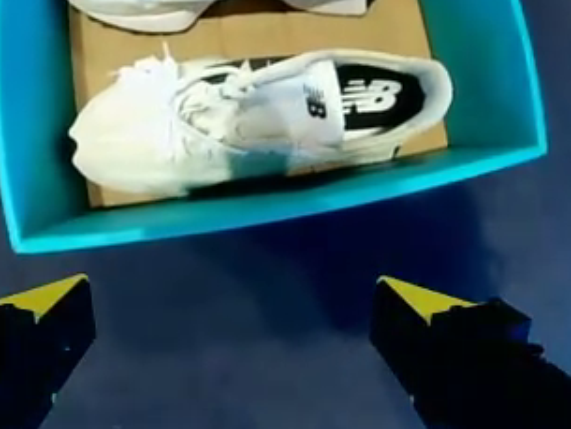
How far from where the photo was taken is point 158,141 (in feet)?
0.840

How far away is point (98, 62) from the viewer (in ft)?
1.015

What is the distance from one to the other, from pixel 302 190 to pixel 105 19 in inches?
8.59

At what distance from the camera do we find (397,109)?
0.317 meters

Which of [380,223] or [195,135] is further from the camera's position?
[380,223]

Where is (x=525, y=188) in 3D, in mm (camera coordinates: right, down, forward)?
(288, -17, 410)

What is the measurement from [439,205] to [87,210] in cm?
34.1

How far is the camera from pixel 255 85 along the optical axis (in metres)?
0.245

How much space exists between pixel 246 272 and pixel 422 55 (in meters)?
0.276

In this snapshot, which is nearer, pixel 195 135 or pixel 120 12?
pixel 195 135

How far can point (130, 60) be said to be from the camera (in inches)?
12.39

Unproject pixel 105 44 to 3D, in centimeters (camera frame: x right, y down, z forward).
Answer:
(-16.3, -15.2, 30.8)

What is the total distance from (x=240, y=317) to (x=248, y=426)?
0.141 meters

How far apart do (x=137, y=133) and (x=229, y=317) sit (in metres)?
0.200

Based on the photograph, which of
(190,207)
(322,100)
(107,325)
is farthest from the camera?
(107,325)

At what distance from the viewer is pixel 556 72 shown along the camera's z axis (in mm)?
400

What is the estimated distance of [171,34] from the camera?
1.041 ft

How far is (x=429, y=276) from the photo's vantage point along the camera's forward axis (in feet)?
1.316

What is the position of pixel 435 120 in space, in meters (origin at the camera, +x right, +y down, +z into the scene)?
(0.106, -0.061, 0.256)

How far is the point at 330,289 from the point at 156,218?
203 millimetres

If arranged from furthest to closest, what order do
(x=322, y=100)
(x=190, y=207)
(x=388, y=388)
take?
(x=388, y=388) → (x=190, y=207) → (x=322, y=100)

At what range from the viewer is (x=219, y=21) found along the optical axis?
32.3cm
